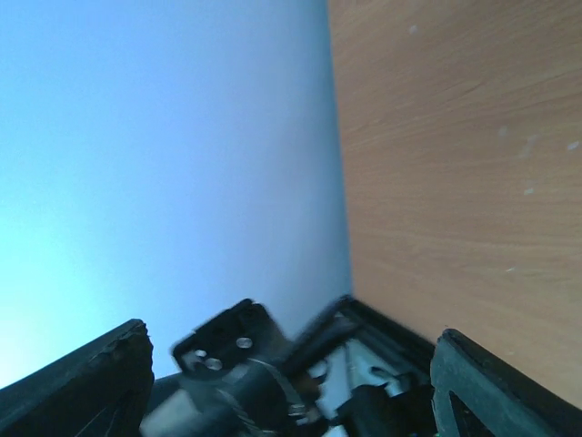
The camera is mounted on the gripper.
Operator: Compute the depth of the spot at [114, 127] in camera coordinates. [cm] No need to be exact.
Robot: approx. 61 cm
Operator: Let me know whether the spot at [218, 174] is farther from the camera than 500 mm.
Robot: yep
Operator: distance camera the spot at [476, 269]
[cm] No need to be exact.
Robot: approx. 40 cm
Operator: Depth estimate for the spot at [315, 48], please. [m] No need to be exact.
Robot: approx. 0.71 m
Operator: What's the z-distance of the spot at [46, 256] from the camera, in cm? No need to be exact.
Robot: approx. 59 cm
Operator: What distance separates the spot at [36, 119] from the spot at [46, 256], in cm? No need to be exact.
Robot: approx. 23 cm
